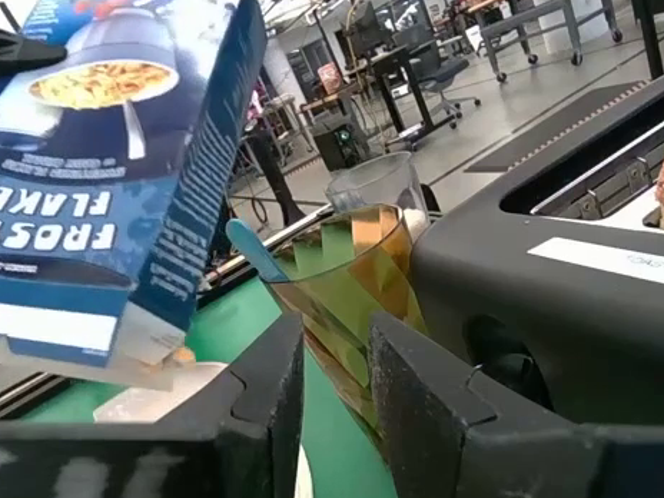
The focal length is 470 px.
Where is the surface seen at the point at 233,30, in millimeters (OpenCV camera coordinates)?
(-78, -172, 358)

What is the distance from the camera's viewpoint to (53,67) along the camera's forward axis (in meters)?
0.339

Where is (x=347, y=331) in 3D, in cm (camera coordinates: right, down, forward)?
(0.8, 4.5, 25.5)

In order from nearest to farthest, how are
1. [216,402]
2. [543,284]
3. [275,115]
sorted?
1. [216,402]
2. [543,284]
3. [275,115]

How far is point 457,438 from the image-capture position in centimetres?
6.4

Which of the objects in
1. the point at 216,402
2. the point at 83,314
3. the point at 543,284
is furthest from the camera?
the point at 83,314

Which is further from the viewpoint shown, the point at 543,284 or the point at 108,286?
the point at 108,286

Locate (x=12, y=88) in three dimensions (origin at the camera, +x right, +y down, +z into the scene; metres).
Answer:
(-0.241, -0.122, 0.324)

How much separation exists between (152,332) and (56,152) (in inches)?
5.82

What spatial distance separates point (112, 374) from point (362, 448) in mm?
193

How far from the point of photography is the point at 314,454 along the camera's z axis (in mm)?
363

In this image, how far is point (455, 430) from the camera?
64 millimetres

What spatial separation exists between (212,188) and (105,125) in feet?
0.293

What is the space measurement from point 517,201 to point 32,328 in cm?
25.1

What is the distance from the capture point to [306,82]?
4.583 metres

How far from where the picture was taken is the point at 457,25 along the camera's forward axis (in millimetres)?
4550

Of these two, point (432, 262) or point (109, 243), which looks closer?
point (432, 262)

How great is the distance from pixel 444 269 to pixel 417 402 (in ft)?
0.293

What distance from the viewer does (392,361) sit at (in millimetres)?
87

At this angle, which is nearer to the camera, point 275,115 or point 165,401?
point 165,401

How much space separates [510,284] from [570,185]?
3.99 inches

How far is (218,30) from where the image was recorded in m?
0.351

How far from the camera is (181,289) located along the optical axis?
0.911 ft
